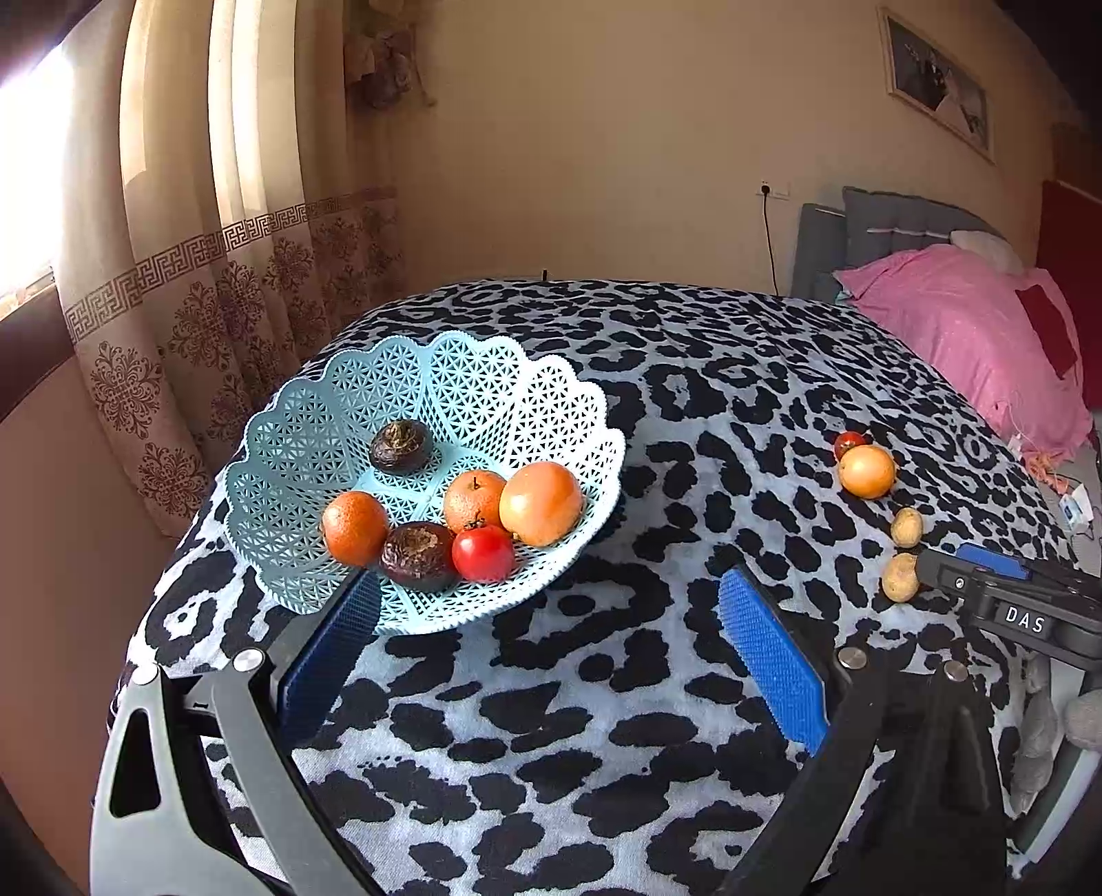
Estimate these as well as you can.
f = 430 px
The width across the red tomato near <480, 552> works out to 28 millimetres.
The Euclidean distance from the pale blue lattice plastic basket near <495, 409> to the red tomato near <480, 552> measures 127 millimetres.
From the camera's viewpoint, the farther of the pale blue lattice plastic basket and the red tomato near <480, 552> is the pale blue lattice plastic basket.
